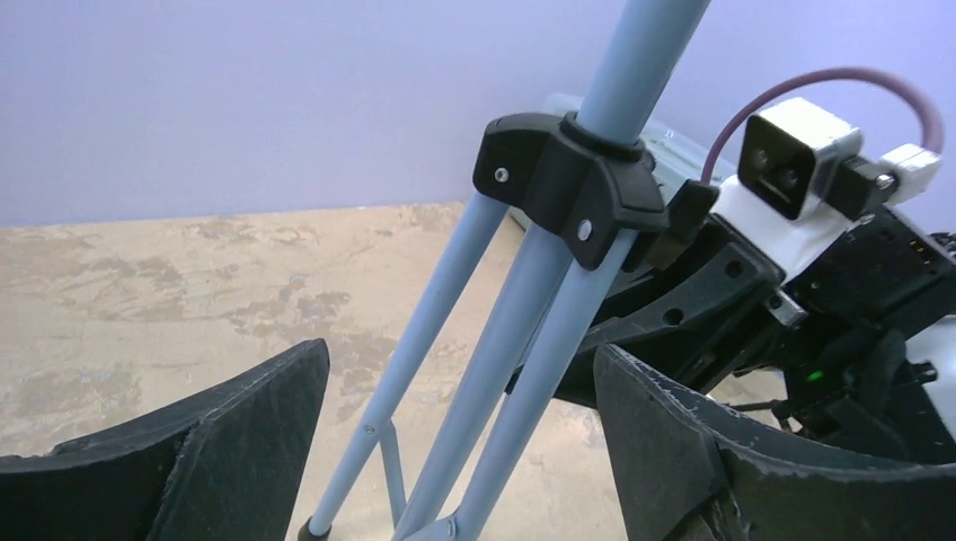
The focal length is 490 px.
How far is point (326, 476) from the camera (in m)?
0.377
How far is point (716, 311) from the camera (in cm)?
21.7
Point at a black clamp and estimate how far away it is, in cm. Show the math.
Pixel: (575, 179)
Opposite edges: (495, 120), (655, 236)
Size in the image = sqrt((655 - 495)^2 + (236 - 120)^2) = 198 px
True size ≈ 6.0 cm
Distance from the camera = focal length * true size / size in the image = 490 * 6.0 / 198 = 14.8 cm
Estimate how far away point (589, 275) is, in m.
0.146
